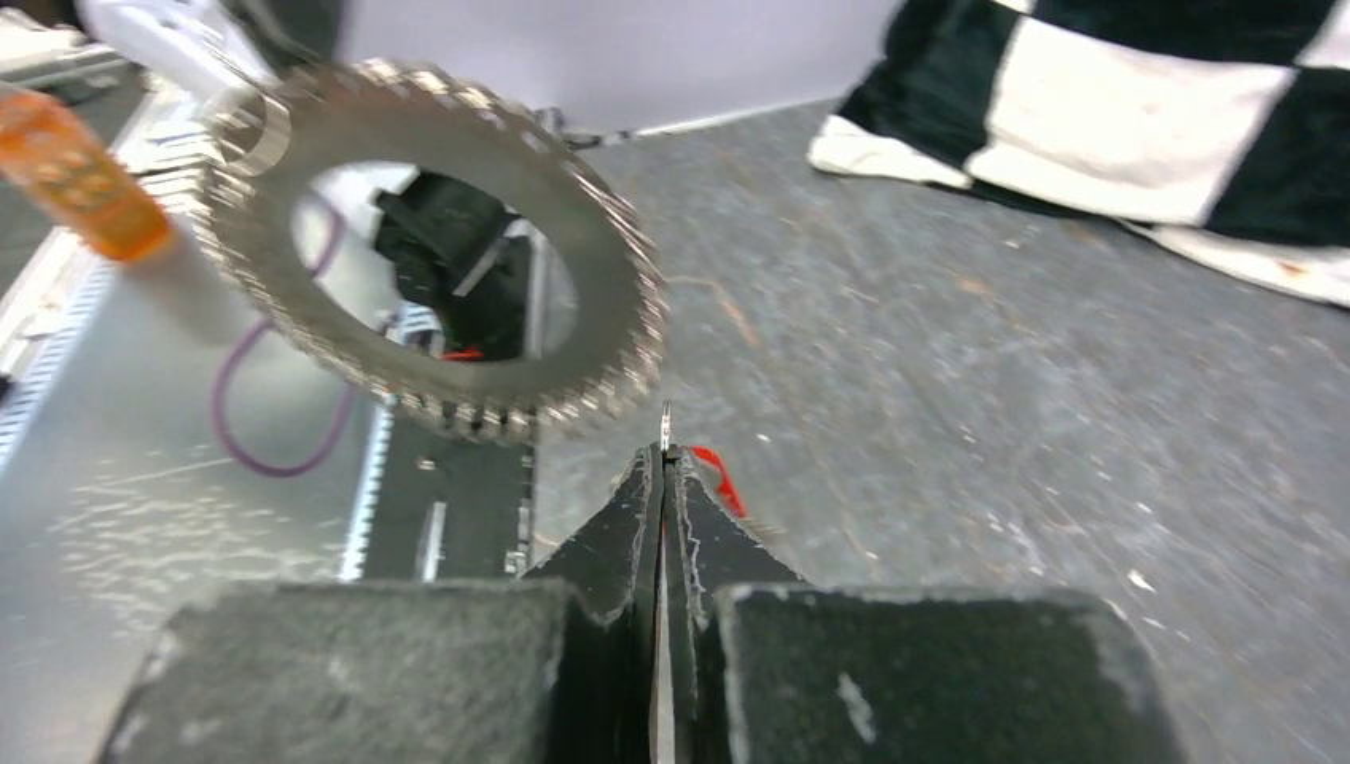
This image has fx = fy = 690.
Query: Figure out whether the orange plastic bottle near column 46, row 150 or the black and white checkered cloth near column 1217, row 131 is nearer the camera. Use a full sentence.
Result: Between the black and white checkered cloth near column 1217, row 131 and the orange plastic bottle near column 46, row 150, the one closer to the camera is the black and white checkered cloth.
